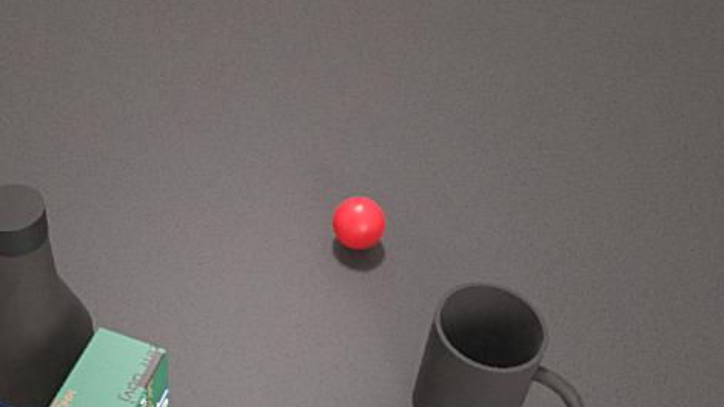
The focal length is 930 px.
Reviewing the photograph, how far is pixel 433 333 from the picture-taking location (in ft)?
1.895

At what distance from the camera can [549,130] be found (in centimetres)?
86.1

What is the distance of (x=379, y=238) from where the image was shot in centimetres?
71.4

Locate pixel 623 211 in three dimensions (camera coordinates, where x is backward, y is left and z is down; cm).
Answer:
(-79.5, -21.2, 0.6)

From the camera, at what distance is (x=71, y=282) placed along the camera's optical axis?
667 mm

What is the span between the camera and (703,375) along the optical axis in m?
0.686

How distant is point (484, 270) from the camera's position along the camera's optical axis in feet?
2.392

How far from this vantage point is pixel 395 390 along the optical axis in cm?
64.0

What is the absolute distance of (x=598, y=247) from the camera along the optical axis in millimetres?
762

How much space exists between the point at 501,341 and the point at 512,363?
16mm

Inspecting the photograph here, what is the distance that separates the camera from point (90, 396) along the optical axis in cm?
40.7

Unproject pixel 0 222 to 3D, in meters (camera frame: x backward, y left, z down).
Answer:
(-0.396, 0.159, 0.009)

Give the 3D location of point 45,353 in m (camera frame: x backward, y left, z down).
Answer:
(-0.444, 0.154, 0.074)
